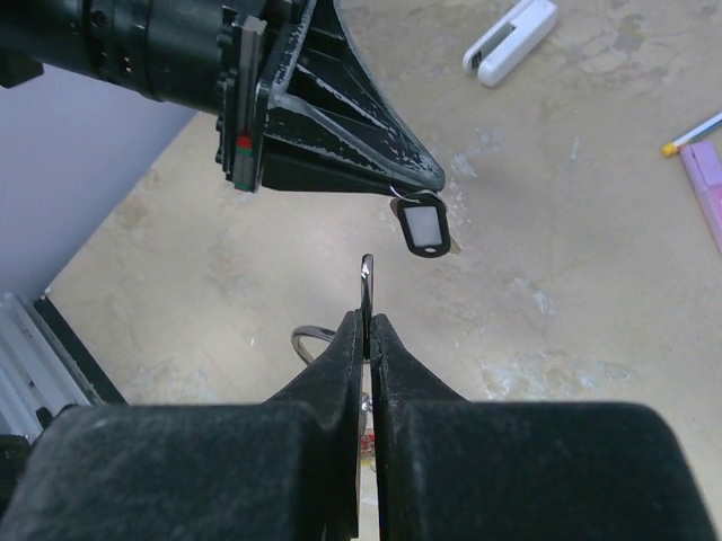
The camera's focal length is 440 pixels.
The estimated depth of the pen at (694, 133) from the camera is 38.5 centimeters.
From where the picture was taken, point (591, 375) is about 36.1 centimeters away.
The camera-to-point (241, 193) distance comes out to 52.1 centimeters.
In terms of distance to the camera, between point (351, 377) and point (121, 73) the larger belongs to point (121, 73).
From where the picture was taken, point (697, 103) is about 40.3 centimeters away.
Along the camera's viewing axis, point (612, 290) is 37.6 centimeters out.
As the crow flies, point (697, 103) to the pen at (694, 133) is 4.2 centimeters.
